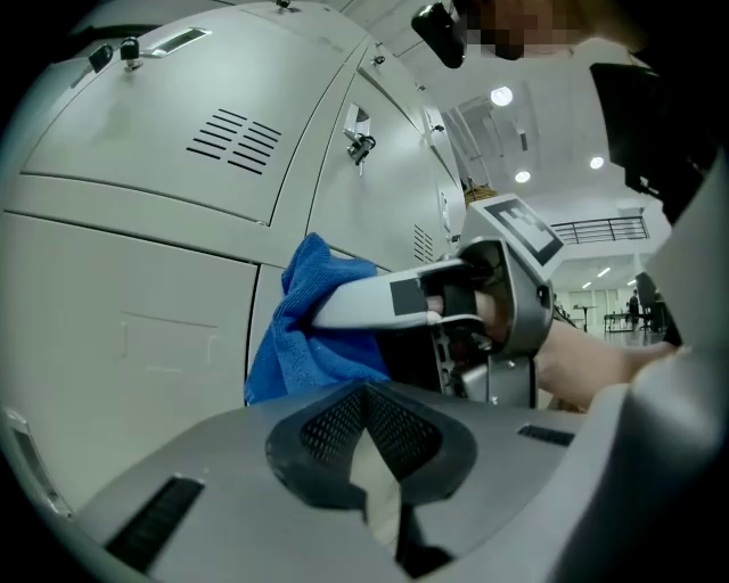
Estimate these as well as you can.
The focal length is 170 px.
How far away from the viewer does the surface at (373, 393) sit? 3.0 inches.
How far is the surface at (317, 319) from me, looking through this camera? 4.5 inches.
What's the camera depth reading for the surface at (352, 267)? 4.9 inches.
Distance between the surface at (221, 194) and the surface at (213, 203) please 0.4 inches.
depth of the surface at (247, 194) 4.2 inches.
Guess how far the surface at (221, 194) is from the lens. 3.7 inches.
